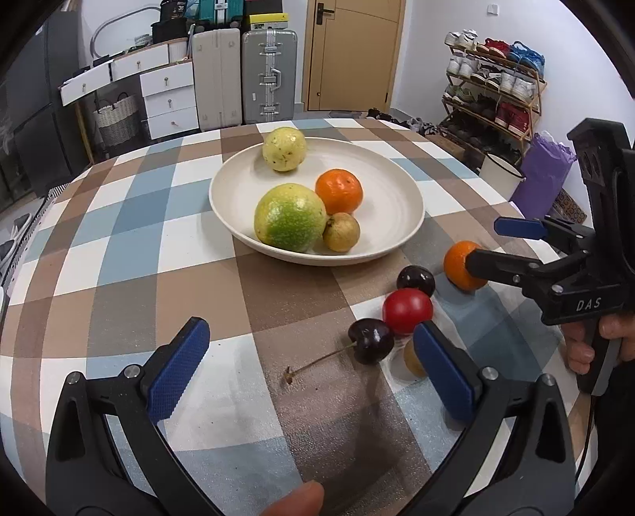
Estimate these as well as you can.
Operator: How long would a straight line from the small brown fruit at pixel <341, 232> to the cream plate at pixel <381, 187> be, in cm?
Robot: 12.9 cm
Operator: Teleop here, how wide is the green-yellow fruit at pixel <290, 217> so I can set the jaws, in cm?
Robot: 5.7 cm
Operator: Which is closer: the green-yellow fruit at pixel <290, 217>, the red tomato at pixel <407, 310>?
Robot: the red tomato
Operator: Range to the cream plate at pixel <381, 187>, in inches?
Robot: 11.5 in
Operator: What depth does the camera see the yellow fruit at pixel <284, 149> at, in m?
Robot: 0.273 m
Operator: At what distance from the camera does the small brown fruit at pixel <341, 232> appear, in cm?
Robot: 20.1 cm
